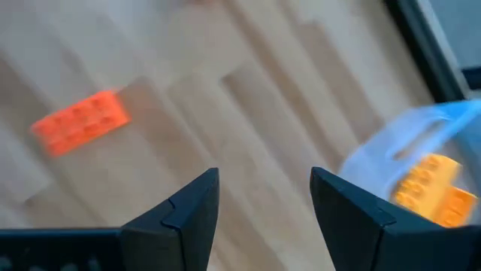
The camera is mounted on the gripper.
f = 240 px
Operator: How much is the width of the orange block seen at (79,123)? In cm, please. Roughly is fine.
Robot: roughly 3 centimetres
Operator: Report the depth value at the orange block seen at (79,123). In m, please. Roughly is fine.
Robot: roughly 0.20 metres
